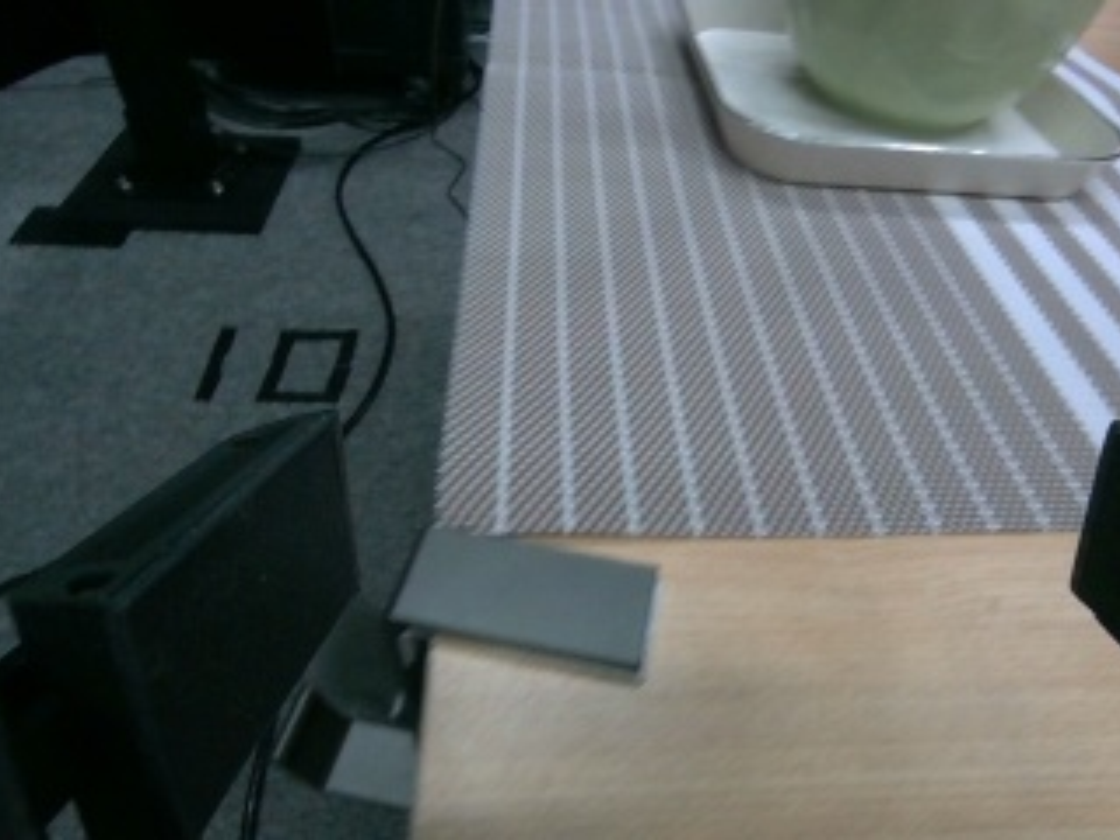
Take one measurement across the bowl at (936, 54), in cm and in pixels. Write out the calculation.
Real span ~ 8.7 cm
Edges: (799, 64), (1051, 64)
Span in pixels = 1051 - 799 = 252 px
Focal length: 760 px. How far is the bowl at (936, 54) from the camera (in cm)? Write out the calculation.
Distance = focal length * real span / span in pixels = 760 * 8.7 / 252 = 26.2 cm
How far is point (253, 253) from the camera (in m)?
1.163
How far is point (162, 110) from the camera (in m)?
1.145
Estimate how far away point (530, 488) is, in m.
0.156
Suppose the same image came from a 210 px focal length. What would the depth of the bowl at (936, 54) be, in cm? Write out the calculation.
Distance = focal length * real span / span in pixels = 210 * 8.7 / 252 = 7.2 cm
